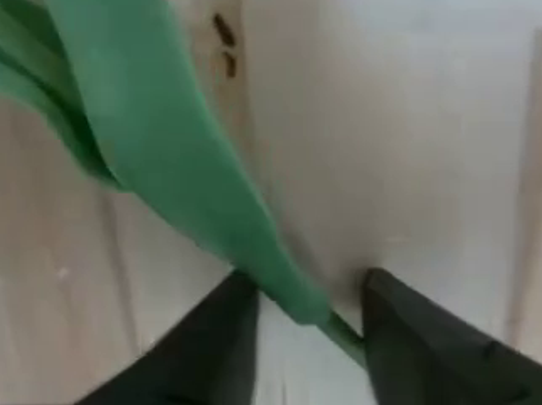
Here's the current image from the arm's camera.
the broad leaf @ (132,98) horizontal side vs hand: left
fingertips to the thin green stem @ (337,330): 9mm
